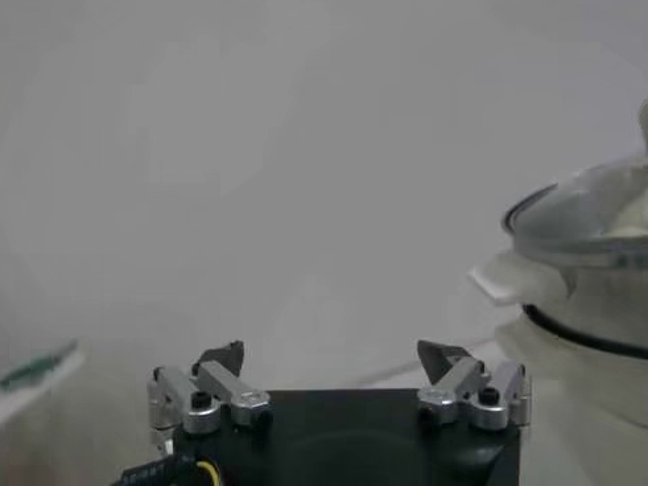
Operator: Tell me the distance from the viewpoint to the spot at (574, 68). (in millimeters)
Robot: About 581 mm.
Operator: Tell me the distance from the viewpoint to the spot at (108, 169). (in millimeters)
Robot: About 620 mm.
Operator: Tell me the distance from the viewpoint to the spot at (618, 23). (in millimeters)
Robot: About 571 mm.
Operator: Tell me the distance from the viewpoint to the spot at (29, 371). (in millimeters)
Robot: About 470 mm.
Operator: Tell me the distance from the viewpoint to the spot at (465, 132). (in millimeters)
Robot: About 597 mm.
Operator: Tell me the distance from the viewpoint to the spot at (33, 419). (in millimeters)
Robot: About 676 mm.
Operator: What depth does the camera see the spot at (392, 147) at? (in millimeters)
Robot: Maybe 603 mm.
